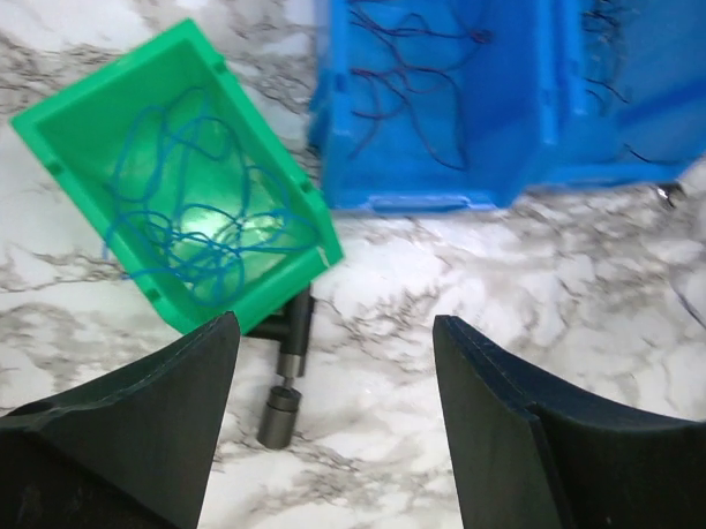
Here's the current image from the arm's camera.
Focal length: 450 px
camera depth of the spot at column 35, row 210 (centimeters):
32
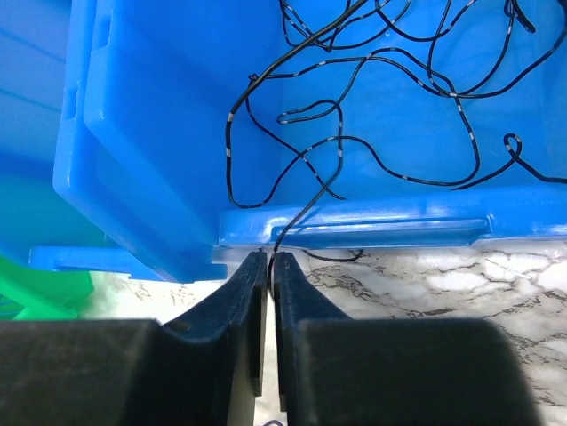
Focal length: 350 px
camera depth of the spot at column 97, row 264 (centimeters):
20
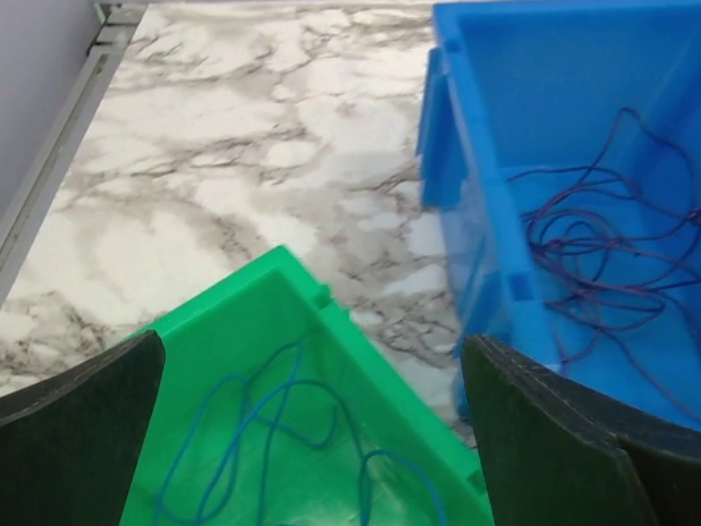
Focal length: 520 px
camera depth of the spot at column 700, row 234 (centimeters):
28
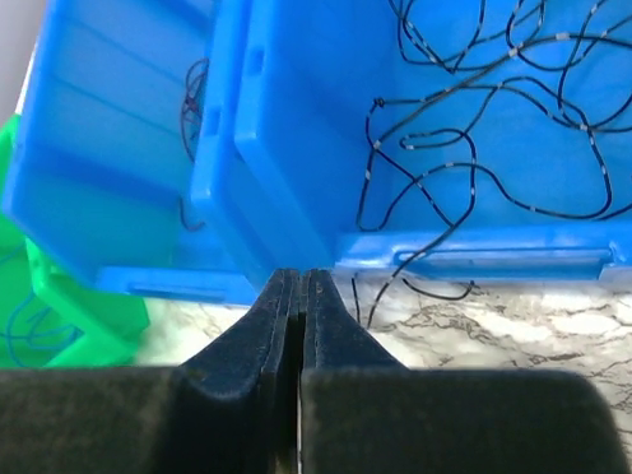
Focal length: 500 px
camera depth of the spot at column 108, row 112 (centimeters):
30
